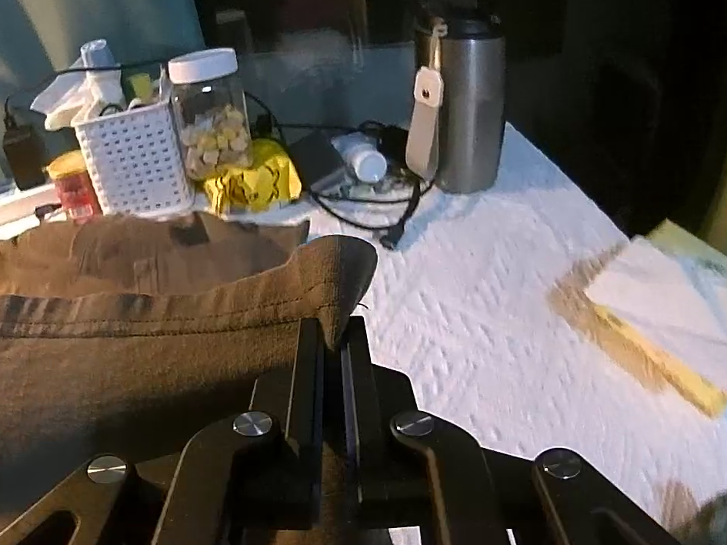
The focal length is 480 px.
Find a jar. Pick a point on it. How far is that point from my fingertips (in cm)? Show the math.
Where the fingertips would meet: pixel (332, 333), depth ~ 12.9 cm
Jar: pixel (208, 92), depth ~ 41.2 cm
Forward = object depth - fingertip depth = 41.2 - 12.9 = 28.3 cm
Right of the fingertips ~ -11.0 cm
Down from the fingertips ~ -13.6 cm
Distance = sqrt(forward**2 + right**2 + down**2) = sqrt(28.3**2 + (-11.0)**2 + (-13.6)**2) = 33.3 cm
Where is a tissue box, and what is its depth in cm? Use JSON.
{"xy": [681, 301], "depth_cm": 22.1}
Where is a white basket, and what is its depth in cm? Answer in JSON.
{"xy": [131, 152], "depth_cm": 41.9}
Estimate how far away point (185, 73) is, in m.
0.400
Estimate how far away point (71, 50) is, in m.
0.425
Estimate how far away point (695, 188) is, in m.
0.579
